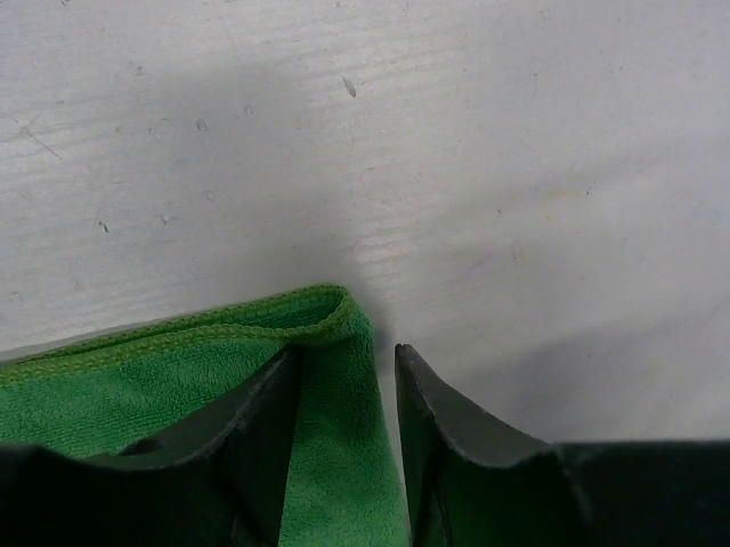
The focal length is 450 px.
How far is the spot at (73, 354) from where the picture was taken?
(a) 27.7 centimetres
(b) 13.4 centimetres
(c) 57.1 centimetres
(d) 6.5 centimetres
(b)
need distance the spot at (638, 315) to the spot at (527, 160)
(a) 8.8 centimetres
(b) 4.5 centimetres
(a)
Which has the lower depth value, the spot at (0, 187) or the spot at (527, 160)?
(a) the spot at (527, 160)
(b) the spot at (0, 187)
(b)
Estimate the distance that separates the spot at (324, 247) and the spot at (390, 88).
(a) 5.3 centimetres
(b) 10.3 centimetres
(a)
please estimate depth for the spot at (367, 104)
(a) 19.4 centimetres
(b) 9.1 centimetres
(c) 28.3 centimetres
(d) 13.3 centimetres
(d)
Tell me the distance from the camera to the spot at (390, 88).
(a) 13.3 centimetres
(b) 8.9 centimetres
(a)
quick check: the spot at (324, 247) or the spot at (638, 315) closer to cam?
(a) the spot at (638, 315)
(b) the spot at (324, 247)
(b)
